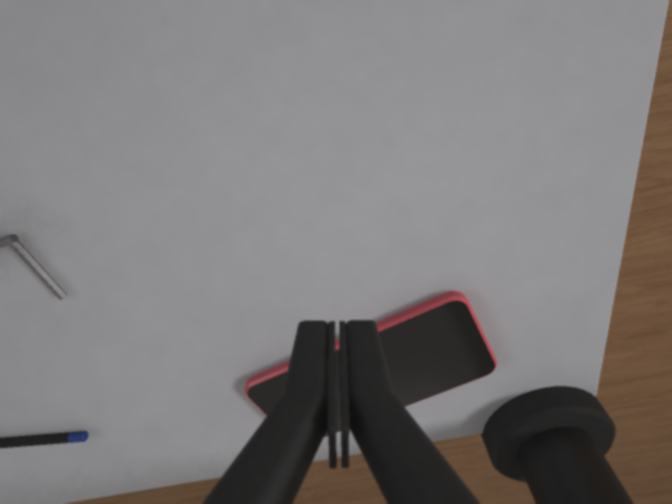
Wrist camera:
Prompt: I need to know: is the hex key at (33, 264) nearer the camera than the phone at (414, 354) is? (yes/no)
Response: yes

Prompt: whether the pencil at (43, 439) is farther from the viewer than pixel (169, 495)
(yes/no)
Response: no

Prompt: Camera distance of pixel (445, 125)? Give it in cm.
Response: 19.5 centimeters.

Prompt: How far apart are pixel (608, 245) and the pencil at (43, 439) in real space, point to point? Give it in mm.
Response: Just about 386 millimeters.

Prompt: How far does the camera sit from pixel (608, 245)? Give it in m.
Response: Around 0.235 meters.

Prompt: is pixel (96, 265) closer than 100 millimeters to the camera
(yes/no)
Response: no

